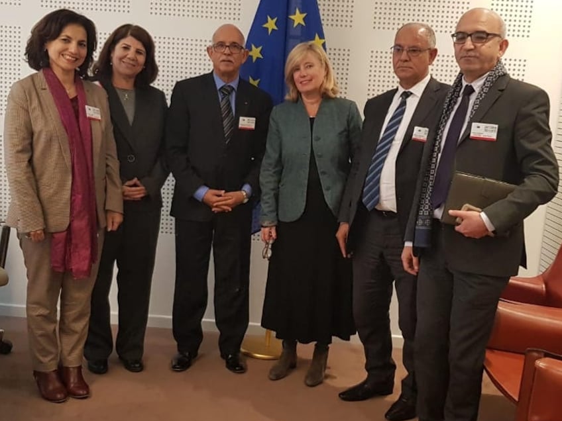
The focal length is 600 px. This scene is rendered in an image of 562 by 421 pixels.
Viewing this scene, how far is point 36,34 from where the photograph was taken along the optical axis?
2.62 meters

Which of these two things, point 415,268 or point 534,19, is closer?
point 415,268

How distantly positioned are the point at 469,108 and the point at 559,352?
1155 millimetres

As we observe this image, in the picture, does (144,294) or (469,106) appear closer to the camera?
(469,106)

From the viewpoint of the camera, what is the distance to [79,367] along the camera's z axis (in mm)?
2944

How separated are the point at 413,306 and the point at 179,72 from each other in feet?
6.49

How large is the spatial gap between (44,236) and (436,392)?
1.84m

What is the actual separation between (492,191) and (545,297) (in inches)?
46.2

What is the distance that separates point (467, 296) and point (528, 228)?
5.69 ft

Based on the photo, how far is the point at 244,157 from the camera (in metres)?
3.18

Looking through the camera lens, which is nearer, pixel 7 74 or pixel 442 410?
pixel 442 410

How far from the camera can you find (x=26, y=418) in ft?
8.73

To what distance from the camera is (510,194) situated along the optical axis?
7.19ft

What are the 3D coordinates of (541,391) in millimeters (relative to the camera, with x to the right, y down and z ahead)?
(845, 591, 2052)

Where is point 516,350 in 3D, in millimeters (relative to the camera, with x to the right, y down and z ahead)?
(1019, 609, 2721)

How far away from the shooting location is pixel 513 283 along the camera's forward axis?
315cm

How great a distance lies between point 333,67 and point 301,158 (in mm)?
943

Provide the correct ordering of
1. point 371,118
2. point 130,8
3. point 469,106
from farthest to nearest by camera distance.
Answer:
point 130,8 > point 371,118 > point 469,106

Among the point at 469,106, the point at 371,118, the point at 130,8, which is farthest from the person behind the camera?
the point at 130,8

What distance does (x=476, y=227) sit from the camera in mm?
2187

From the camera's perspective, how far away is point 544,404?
80.8 inches

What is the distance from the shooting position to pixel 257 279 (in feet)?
12.9

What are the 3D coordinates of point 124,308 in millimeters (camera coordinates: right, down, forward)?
(-844, 529, 3218)
